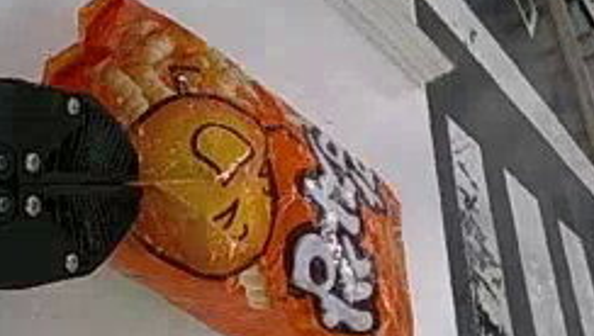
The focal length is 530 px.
Question: what is distance of the spot at pixel column 527, row 269 to the camera
Report lengths in meters. Leave out the unit.
Answer: 2.99

Question: the depth at the spot at pixel column 510, row 176 (meters)? Leave out the unit.
Answer: 3.34

Question: The spot at pixel column 475, row 288 is how far from the camera (meters)? Leave out the unit.
Answer: 2.38

Question: Find the real distance, not the image one, between the spot at pixel column 527, row 84 and the spot at pixel column 510, row 176. Report lengths in meters. Leave out the unit.
Answer: 1.63

Question: Which one is closer to the lens, the spot at pixel column 441, row 171 or the spot at pixel column 368, row 52, in this image?
Answer: spot at pixel column 368, row 52

Question: I want to know how far the spot at pixel column 368, row 52 is from the spot at pixel column 475, row 288. Report lengths in meters. Leave out the unit.
Answer: 2.08

